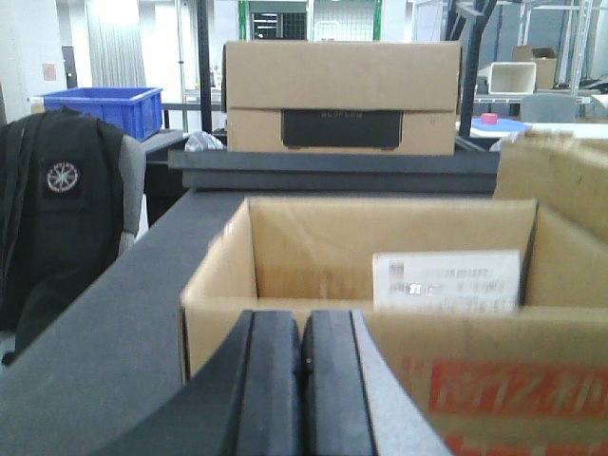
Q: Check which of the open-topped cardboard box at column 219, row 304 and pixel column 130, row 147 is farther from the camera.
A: pixel column 130, row 147
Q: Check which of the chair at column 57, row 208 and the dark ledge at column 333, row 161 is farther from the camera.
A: the chair
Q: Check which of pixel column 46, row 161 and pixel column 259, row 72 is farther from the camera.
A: pixel column 46, row 161
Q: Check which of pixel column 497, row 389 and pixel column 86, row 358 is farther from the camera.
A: pixel column 86, row 358
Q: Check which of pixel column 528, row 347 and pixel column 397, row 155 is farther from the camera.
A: pixel column 397, row 155
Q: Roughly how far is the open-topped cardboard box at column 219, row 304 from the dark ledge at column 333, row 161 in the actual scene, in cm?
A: 71.2 cm
